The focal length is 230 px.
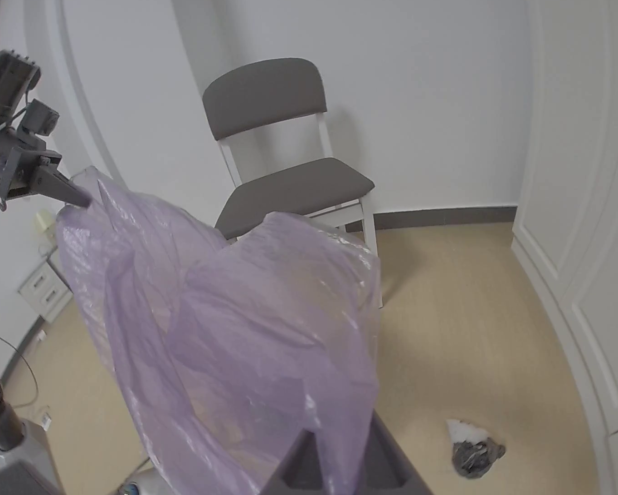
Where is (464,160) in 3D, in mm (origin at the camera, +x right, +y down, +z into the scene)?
(641, -390, 841)

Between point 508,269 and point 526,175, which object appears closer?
point 526,175

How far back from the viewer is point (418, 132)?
841 millimetres

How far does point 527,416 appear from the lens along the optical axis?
322 millimetres

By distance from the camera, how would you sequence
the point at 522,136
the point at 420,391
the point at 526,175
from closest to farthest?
1. the point at 420,391
2. the point at 526,175
3. the point at 522,136

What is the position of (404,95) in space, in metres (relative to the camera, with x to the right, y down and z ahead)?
(0.341, -0.592, 0.776)

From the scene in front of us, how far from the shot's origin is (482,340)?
1.747ft

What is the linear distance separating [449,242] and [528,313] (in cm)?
45.9

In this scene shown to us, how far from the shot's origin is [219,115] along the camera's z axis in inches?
27.79

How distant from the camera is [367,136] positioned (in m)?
0.907

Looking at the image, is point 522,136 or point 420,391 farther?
point 522,136

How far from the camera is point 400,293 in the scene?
77.7cm

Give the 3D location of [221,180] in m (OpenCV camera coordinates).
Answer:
(-0.333, -0.252, 0.868)

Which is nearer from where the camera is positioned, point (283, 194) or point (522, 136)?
point (283, 194)

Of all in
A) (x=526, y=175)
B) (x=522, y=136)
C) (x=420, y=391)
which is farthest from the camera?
(x=522, y=136)

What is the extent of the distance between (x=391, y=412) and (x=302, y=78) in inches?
39.43

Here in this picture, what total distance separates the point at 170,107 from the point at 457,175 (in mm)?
1165

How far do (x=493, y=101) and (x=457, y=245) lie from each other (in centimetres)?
62.1

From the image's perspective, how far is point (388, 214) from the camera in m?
1.079

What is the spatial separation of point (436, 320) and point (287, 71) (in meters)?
0.923

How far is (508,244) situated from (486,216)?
0.618ft

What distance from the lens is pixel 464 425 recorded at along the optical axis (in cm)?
34.8

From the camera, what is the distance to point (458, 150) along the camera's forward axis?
2.717 feet
